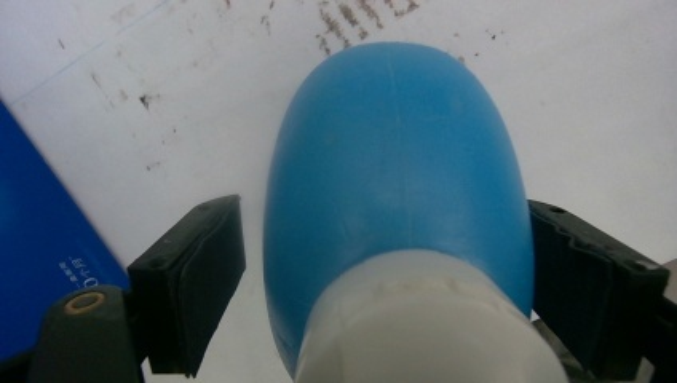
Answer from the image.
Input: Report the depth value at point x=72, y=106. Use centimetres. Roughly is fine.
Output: 22
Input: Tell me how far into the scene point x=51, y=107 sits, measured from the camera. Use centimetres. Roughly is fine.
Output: 22
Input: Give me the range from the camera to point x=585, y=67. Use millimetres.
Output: 204
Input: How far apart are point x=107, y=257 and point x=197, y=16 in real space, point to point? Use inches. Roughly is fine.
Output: 7
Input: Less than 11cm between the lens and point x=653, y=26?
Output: No
